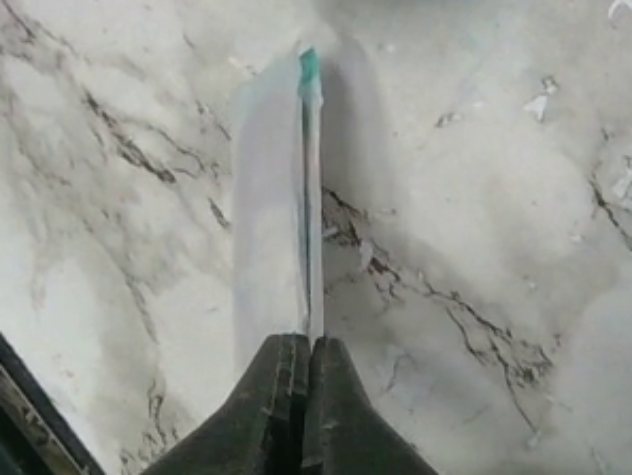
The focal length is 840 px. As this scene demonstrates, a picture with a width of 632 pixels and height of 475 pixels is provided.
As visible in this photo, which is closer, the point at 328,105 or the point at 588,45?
the point at 588,45

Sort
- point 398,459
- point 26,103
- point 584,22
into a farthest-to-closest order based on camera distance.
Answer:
point 26,103 > point 584,22 > point 398,459

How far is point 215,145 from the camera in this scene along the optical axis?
19.6 centimetres

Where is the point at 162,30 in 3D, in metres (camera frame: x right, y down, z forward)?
(-0.035, -0.048, 0.195)

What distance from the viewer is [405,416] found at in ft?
0.633

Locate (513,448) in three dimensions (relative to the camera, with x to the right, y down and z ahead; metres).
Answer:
(0.045, 0.047, 0.186)

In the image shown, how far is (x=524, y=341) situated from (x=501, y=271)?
0.016 m

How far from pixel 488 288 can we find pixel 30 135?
0.395 feet

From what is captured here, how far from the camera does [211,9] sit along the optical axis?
7.46 inches

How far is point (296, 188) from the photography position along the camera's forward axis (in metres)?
0.183

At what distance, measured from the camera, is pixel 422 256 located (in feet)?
0.604

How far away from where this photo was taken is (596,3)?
0.161 meters

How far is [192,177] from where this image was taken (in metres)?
0.200

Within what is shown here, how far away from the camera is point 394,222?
0.185m

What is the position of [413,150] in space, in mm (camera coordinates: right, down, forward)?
(21, -19, 180)

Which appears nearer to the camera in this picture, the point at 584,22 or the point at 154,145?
the point at 584,22

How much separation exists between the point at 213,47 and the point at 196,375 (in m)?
0.081

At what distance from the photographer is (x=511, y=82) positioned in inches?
6.69

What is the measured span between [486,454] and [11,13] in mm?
156

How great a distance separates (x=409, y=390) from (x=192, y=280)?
0.194ft

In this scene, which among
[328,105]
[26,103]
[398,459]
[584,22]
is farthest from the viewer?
[26,103]

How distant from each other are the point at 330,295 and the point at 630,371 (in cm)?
6.8

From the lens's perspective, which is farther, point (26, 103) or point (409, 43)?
point (26, 103)
